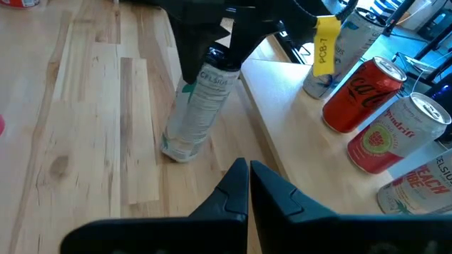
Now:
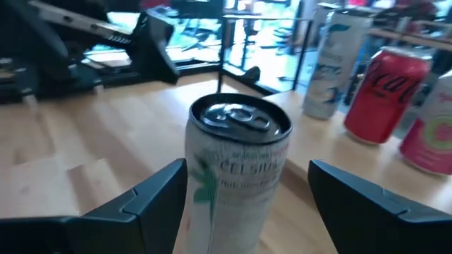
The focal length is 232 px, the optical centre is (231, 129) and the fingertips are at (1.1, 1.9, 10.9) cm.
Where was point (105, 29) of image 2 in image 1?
out of view
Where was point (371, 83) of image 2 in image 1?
[350, 82]
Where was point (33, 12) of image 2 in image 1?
out of view
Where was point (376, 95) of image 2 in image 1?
[349, 92]
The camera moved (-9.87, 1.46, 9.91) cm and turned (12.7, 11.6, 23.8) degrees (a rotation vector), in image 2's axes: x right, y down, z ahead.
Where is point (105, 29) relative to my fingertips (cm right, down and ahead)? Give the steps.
In image 1: out of view, so can't triangulate
Depth by eye ≈ 20.2 cm
Right of the camera ≈ -11.2 cm
Down from the camera ≈ -8.8 cm
From the fingertips = (right, down, depth) - fingertips = (-11.2, -8.8, 20.2) - (1.1, 1.9, 10.9) = (-12.3, -10.7, 9.3) cm
If I closed now, would that point be between the fingertips? no
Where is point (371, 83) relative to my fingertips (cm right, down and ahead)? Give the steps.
In image 1: (350, 82)
Lens distortion: small
With the camera's turn undone = (350, 82) rotated by (-12.7, -11.6, -23.8) degrees = (278, 104)
Disparity in x = 278 - 371 = -93 px
Pixels from centre = 278 - 231 = 47 px
Depth = (focal length * move right - pixels from centre * move ahead) / disparity = (232 * (-9.87) - 47 * 9.91) / (-93) = (-2289.84 - 465.77) / (-93) = -2755.61 / (-93) = 29.6 cm
Right of the camera ≈ 18.0 cm
Down from the camera ≈ -5.9 cm
From the fingertips = (right, down, depth) - fingertips = (18.0, -5.9, 29.6) - (1.1, 1.9, 10.9) = (16.9, -7.8, 18.7) cm
If I closed now, would that point be between the fingertips? no
